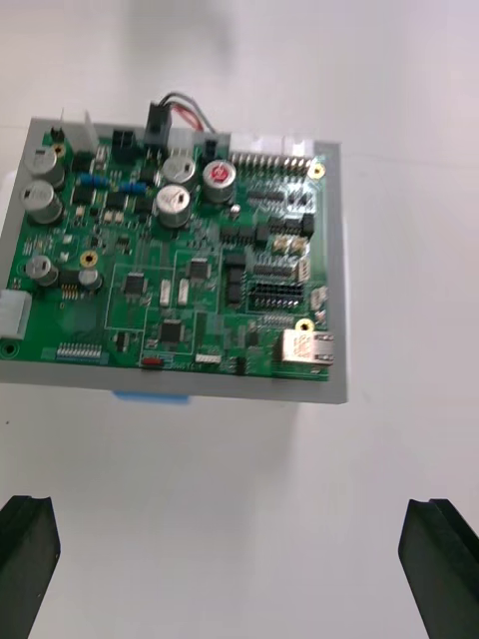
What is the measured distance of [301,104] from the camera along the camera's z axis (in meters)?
0.43

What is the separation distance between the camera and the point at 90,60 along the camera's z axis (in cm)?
43.9

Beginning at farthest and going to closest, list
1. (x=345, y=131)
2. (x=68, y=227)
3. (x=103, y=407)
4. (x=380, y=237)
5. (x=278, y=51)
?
(x=278, y=51), (x=345, y=131), (x=380, y=237), (x=103, y=407), (x=68, y=227)

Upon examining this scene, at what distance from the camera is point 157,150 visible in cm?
22.8

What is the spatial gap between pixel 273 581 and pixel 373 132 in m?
0.44

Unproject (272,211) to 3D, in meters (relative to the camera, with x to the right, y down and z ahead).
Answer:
(0.022, -0.063, 0.225)

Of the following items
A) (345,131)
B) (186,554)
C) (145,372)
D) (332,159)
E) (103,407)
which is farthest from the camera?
(345,131)

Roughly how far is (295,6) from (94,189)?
437 mm

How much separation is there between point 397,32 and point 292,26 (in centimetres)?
13.0

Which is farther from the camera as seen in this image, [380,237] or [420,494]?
[380,237]

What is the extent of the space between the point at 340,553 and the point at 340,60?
0.51 m

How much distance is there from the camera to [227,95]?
432mm

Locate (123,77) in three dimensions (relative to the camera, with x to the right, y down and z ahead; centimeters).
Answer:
(-12.4, -27.2, 43.3)

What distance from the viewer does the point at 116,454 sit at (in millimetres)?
316

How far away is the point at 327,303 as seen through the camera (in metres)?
0.21

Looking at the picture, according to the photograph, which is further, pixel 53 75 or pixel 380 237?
pixel 53 75

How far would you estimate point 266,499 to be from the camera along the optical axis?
311 millimetres

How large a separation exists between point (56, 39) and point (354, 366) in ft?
1.60

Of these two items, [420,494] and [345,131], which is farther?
[345,131]

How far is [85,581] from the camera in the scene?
0.29 meters

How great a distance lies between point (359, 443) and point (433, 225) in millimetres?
230

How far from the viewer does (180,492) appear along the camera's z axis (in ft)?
1.02

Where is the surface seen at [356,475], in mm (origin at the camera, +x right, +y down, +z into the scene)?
(100, 126, 318)
